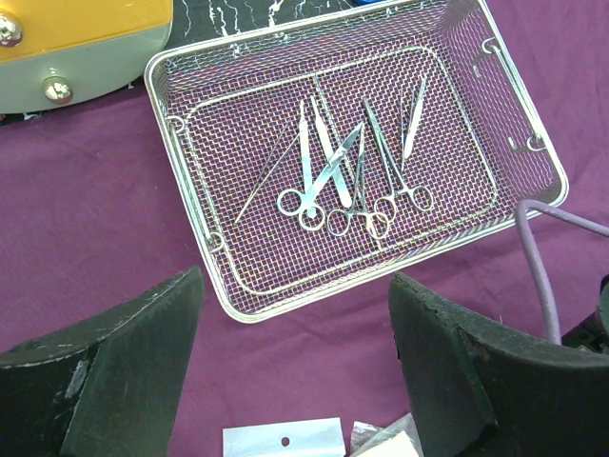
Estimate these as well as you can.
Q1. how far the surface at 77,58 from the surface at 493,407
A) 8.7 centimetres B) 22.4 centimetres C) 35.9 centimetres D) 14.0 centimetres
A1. C

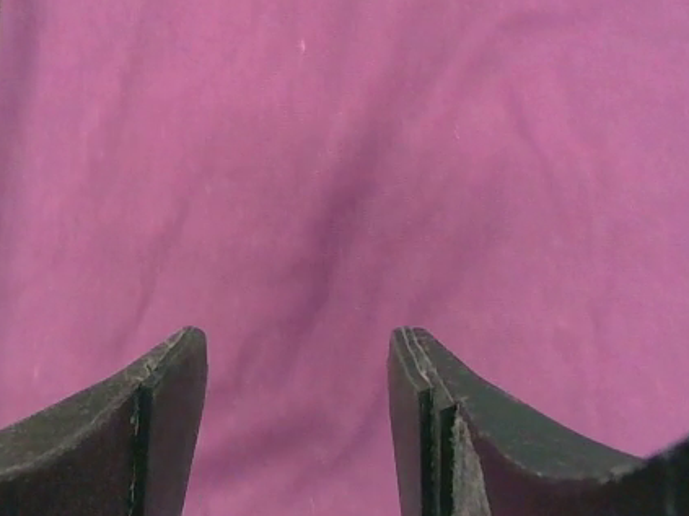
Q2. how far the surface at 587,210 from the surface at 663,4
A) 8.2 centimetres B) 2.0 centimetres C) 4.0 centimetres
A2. A

